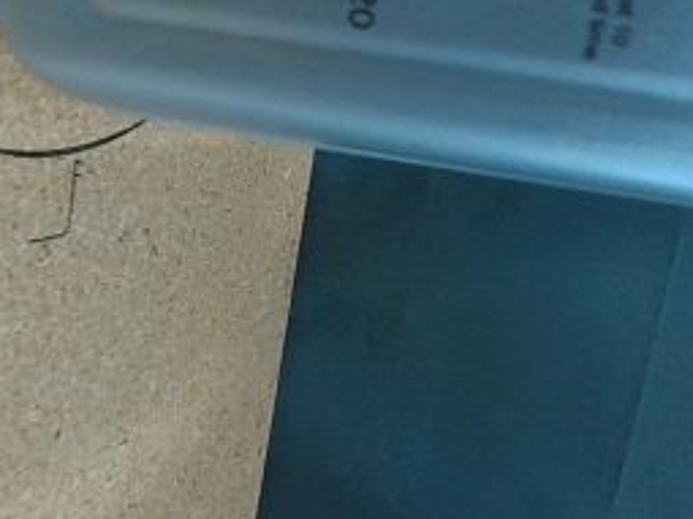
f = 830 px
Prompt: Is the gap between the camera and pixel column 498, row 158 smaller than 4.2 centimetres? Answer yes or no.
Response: no

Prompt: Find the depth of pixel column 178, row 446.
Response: 36.0 centimetres

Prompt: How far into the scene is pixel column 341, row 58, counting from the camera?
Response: 8.8 centimetres

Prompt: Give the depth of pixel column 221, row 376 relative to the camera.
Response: 39.5 centimetres

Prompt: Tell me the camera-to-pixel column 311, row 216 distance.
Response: 46.7 centimetres

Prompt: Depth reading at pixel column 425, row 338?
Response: 45.3 centimetres

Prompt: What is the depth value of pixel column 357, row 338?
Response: 46.5 centimetres

